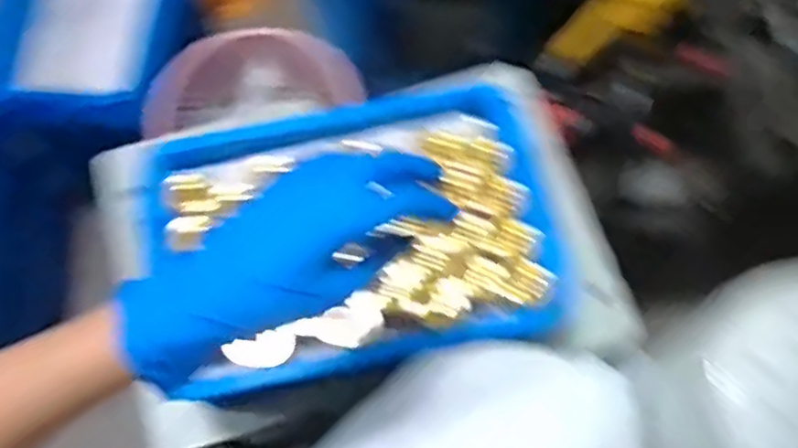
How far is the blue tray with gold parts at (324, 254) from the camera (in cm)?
60.7
